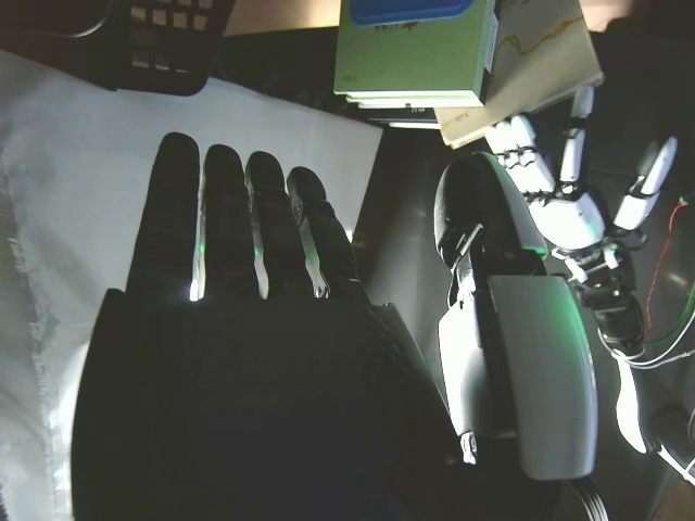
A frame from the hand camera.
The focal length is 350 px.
The point at <199, 81> is less than 17 in from camera, true? (Y/N) Y
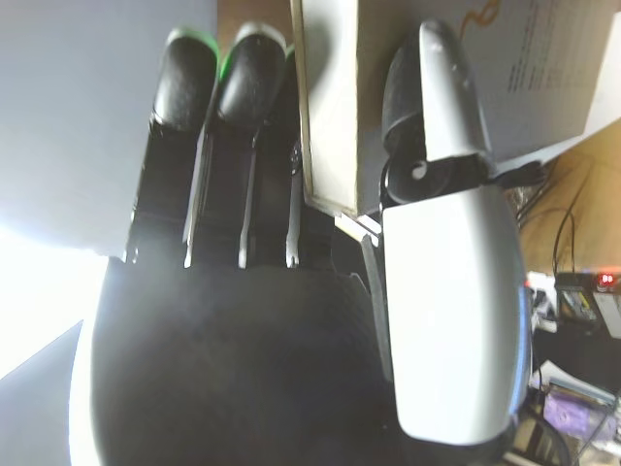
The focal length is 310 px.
The point at <574, 320> is less than 10 in from camera, true? (Y/N) N
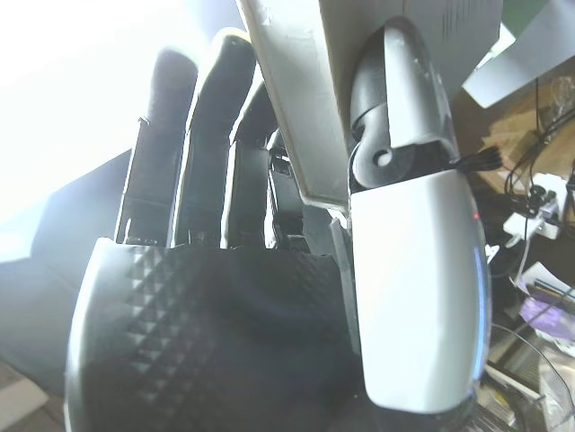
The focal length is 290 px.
The point at <526, 304> is less than 70 in from camera, true? (Y/N) Y
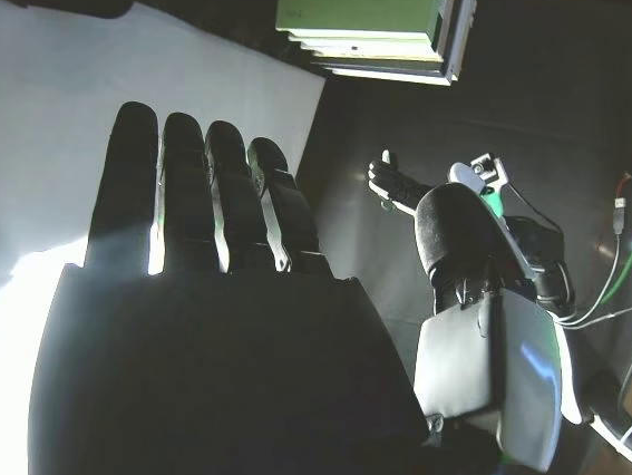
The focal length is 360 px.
The point at <47, 269> is less than 7.5 in from camera, true? (Y/N) N
